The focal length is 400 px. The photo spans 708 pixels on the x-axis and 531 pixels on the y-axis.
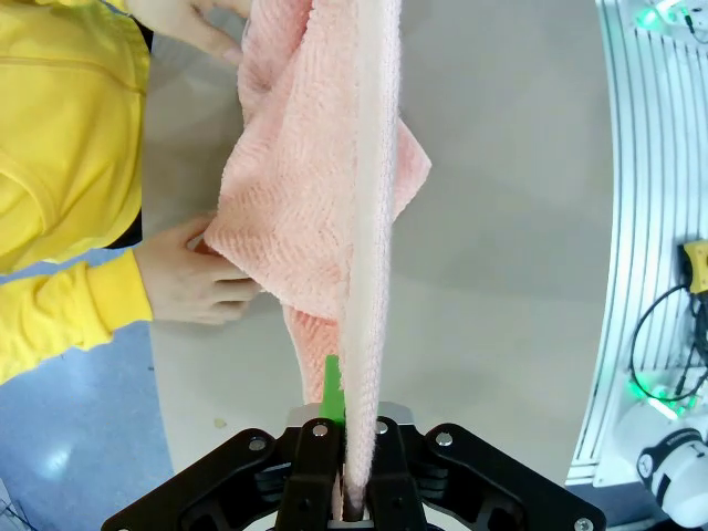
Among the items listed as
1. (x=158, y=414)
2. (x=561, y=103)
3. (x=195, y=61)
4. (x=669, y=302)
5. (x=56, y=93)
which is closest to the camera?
(x=56, y=93)

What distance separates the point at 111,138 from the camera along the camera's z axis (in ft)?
1.41

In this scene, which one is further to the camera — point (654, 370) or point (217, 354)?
point (654, 370)

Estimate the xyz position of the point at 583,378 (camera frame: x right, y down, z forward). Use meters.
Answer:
(0.292, 0.136, 0.441)

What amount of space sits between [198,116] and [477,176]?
0.35 metres

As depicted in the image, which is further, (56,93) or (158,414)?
(158,414)

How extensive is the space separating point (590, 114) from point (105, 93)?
0.59 m

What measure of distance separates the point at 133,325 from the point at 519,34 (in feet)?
5.52

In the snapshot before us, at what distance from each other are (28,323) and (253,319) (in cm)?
27.5

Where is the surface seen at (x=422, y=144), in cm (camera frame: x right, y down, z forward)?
(7.6, -14.2, 42.9)

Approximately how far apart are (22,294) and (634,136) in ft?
2.83

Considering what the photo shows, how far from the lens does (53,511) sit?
1895 millimetres

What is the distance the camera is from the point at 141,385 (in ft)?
5.15

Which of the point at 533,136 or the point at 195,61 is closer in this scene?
the point at 533,136

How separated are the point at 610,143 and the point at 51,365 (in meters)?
2.36

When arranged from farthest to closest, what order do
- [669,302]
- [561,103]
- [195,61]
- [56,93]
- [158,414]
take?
[158,414] > [669,302] > [195,61] > [561,103] > [56,93]

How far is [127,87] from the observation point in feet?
1.48

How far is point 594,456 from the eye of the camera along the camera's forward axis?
593 mm

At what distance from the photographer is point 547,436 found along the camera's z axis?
45.9 cm

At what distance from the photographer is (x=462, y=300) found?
44.9cm

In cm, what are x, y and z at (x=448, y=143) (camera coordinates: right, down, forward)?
(10.6, -14.4, 42.5)

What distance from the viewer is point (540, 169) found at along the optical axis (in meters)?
0.41

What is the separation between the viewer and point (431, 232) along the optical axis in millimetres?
442
